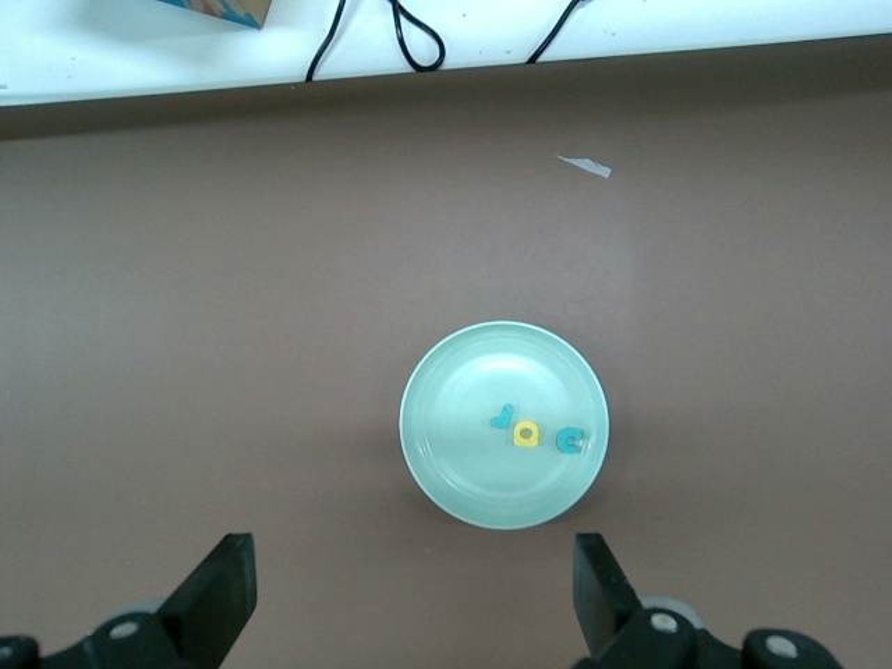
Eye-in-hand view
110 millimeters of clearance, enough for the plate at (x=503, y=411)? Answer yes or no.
No
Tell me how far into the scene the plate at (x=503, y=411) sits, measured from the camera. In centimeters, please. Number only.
52.7
